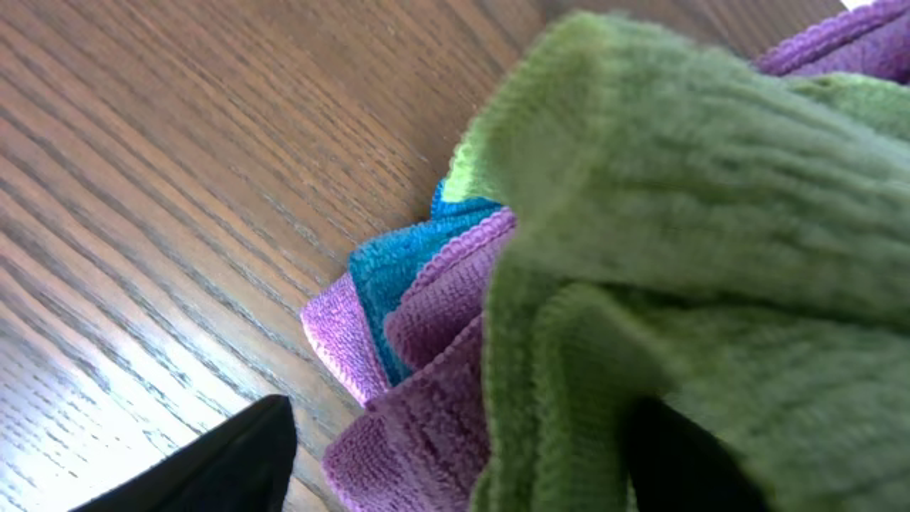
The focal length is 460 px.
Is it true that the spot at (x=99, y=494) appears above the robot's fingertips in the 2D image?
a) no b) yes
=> a) no
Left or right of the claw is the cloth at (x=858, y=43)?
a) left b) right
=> b) right
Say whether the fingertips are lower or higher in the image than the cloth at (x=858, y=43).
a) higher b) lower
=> b) lower
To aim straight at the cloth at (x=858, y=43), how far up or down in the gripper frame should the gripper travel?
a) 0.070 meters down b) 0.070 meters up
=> b) 0.070 meters up
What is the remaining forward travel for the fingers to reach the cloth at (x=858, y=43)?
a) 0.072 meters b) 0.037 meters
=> a) 0.072 meters
